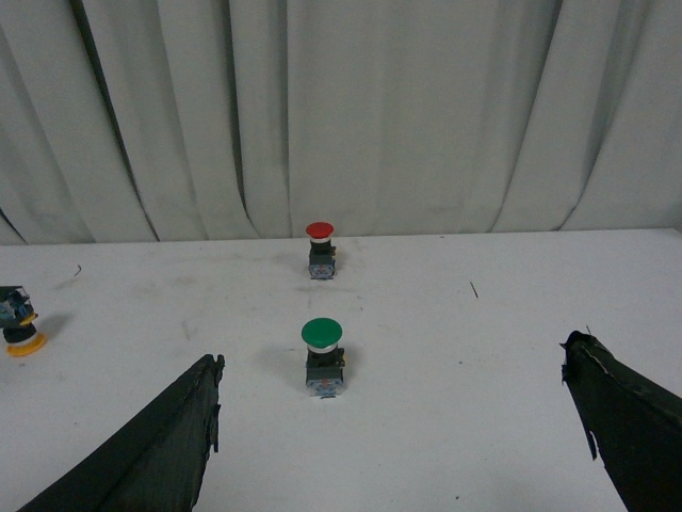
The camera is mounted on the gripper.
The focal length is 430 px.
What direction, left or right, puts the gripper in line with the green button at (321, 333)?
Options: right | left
left

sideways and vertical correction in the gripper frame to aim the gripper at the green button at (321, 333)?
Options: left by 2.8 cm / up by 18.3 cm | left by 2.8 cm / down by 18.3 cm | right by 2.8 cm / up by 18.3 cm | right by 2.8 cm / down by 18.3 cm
left by 2.8 cm / down by 18.3 cm

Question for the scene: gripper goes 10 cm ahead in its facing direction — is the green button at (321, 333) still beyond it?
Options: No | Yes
Yes

